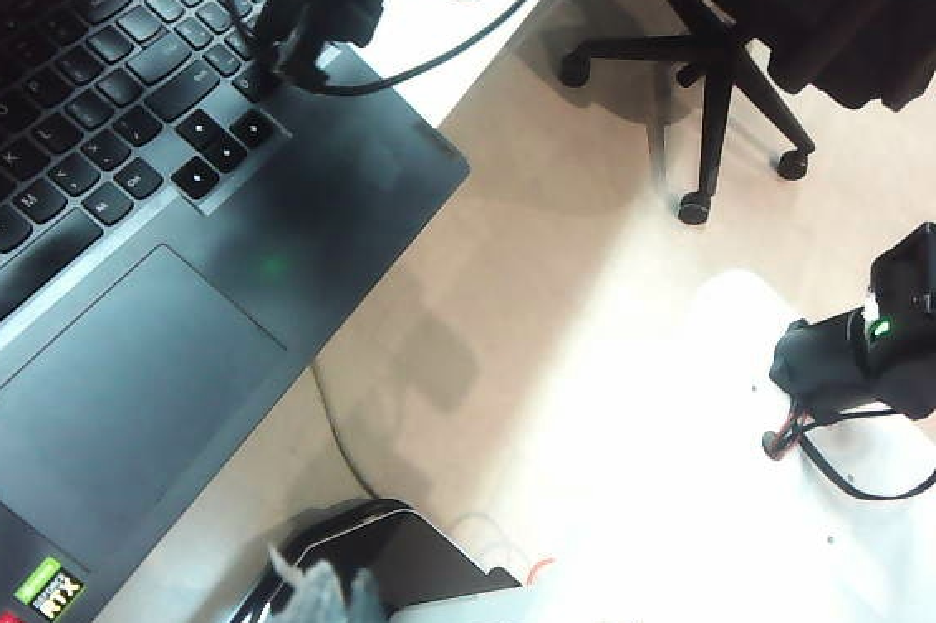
For the laptop to reach the touchpad, which vertical direction in the image does it need to move?
[A] down
[B] up
-> [A]
Is the touchpad thinner than 4.3 centimeters in width?
[A] No
[B] Yes
-> [A]
Right or left? Which way must the touchpad be moved for it to appear horizontally centred in the photo?
[A] left
[B] right
-> [B]
